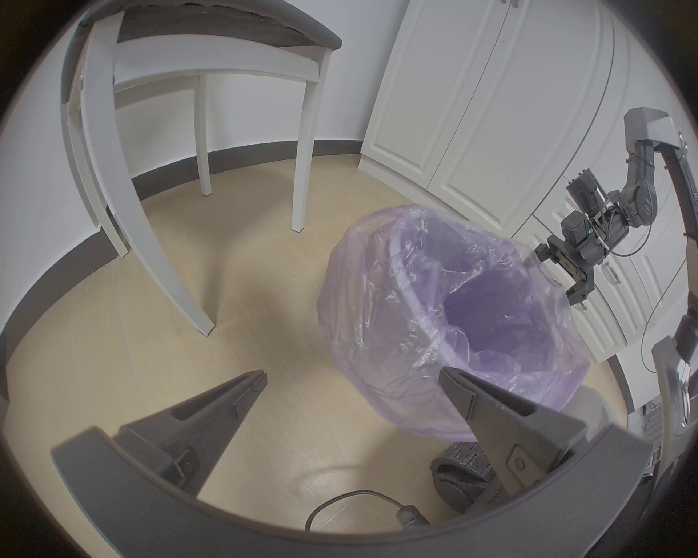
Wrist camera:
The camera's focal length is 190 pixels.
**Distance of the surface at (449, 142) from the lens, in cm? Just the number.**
56.6

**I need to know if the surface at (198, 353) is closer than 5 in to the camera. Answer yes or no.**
No

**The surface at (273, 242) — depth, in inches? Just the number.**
17.7

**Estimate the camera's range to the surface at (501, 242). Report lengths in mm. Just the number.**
209

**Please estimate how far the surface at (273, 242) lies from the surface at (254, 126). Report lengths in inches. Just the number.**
22.7

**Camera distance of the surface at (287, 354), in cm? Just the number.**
30.0

